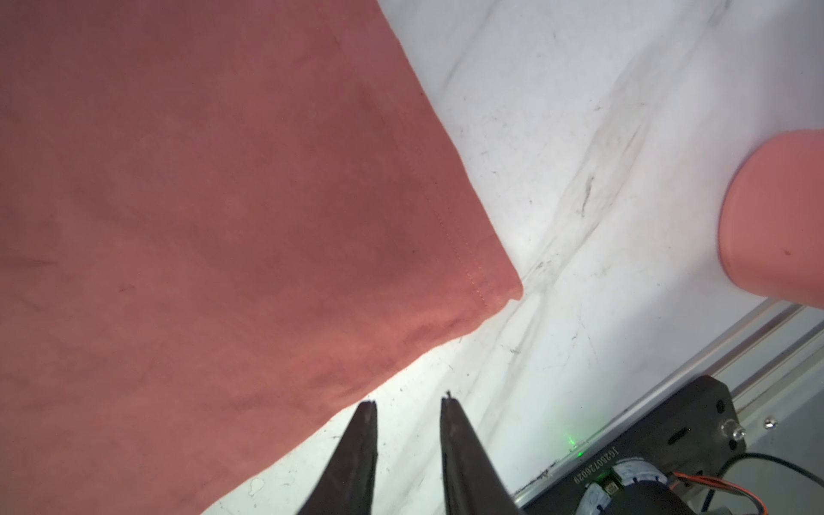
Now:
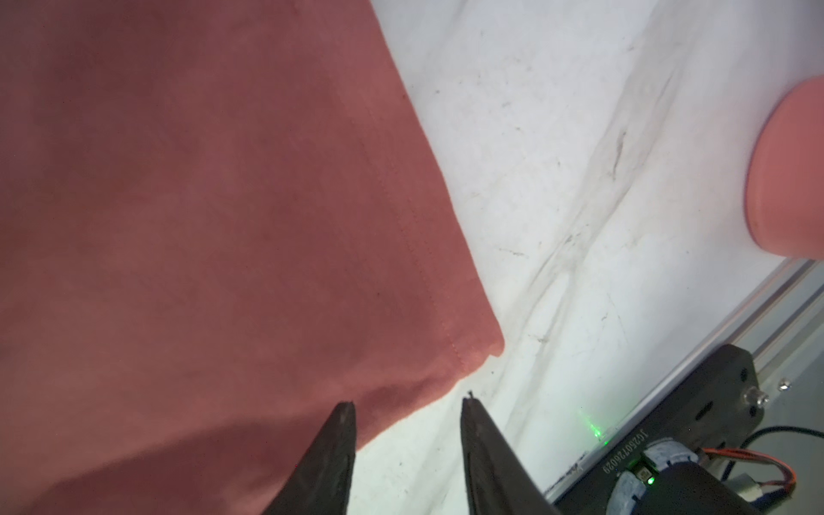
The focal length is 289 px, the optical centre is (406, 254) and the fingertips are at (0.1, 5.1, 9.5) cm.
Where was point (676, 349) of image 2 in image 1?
[650, 374]
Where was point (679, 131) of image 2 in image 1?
[646, 178]
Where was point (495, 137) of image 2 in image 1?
[475, 179]
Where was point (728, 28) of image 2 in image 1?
[693, 91]
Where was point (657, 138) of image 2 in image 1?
[624, 183]
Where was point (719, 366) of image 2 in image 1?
[693, 394]
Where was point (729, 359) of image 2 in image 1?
[704, 388]
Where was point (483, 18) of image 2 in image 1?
[466, 87]
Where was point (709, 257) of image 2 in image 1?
[682, 291]
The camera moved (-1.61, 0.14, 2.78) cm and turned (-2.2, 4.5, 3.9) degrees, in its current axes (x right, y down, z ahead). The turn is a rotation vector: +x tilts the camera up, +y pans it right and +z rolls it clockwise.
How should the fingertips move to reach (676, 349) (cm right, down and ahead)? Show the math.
In image 1: (650, 374)
Lens distortion: small
Without the rotation = (650, 374) rotated by (2.2, -4.5, -3.9) degrees = (617, 340)
Disparity in x = 617 - 676 = -59 px
Pixels from centre = 617 - 406 = 211 px
Depth = (focal length * move right - pixels from centre * move ahead) / disparity = (289 * (-1.61) - 211 * 2.78) / (-59) = (-465.29 - 586.58) / (-59) = -1051.87 / (-59) = 17.8 cm
Right of the camera: about 16.7 cm
Down from the camera: about 5.5 cm
Offset = (right, down, depth) - fingertips = (16.7, 5.5, 17.8) - (0.1, 5.1, 9.5) = (16.6, 0.4, 8.3) cm
Between the fingers? no
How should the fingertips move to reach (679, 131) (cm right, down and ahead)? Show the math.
In image 1: (646, 178)
Lens distortion: small
Without the rotation = (646, 178) rotated by (2.2, -4.5, -3.9) degrees = (607, 156)
Disparity in x = 607 - 679 = -72 px
Pixels from centre = 607 - 406 = 201 px
Depth = (focal length * move right - pixels from centre * move ahead) / disparity = (289 * (-1.61) - 201 * 2.78) / (-72) = (-465.29 - 558.78) / (-72) = -1024.07 / (-72) = 14.2 cm
Right of the camera: about 13.4 cm
Down from the camera: about -5.6 cm
Offset = (right, down, depth) - fingertips = (13.4, -5.6, 14.2) - (0.1, 5.1, 9.5) = (13.3, -10.7, 4.7) cm
Between the fingers? no
